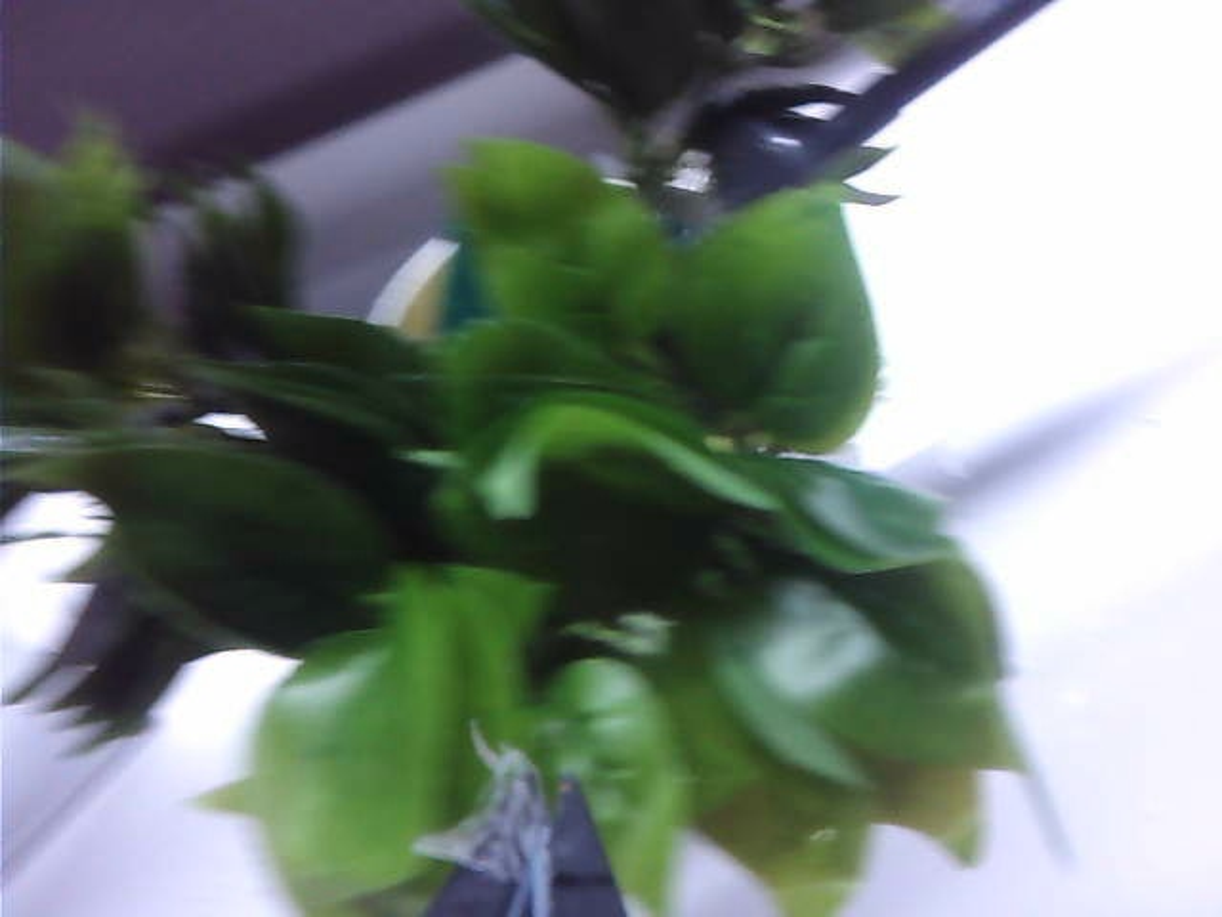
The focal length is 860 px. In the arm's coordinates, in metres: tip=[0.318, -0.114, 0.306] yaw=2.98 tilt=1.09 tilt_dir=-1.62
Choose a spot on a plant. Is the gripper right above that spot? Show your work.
Plant: pixel (558, 526)
Spot straight below the gripper: (639, 884)
Offset right in the picture ~ -0.014 m
Offset up in the picture ~ 0.060 m
Picture right, in the arm's axes = (cos(yaw), sin(yaw)) = (cos(2.98), sin(2.98)) = (-0.987, 0.161)
Picture up, in the arm's axes = (-sin(yaw), cos(yaw)) = (-0.161, -0.987)
Move = offset right * picture right + offset up * picture up = -0.014 * (-0.987, 0.161) + 0.060 * (-0.161, -0.987) = (0.004, -0.061) m
Goal = tip + move = (0.318, -0.114) + (0.004, -0.061) = (0.322, -0.175) m
Length of the move = sqrt(0.004**2 + (-0.061)**2) = 0.061 m
Lined up (within 0.02 m)? 0.061 >= 0.02, so no
